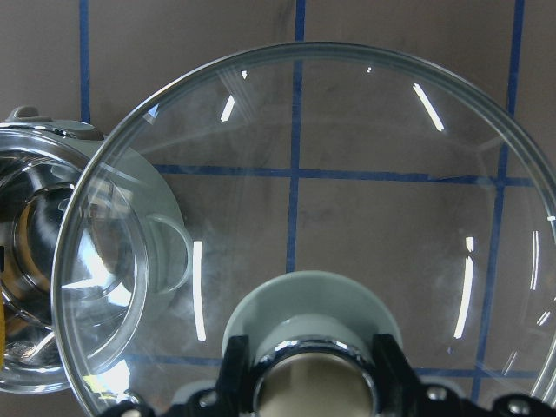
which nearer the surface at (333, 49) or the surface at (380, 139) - the surface at (333, 49)
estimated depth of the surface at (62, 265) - 0.190 m
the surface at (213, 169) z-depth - 0.437 m
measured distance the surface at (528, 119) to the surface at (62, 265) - 0.472 m
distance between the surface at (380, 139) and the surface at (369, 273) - 0.157 m
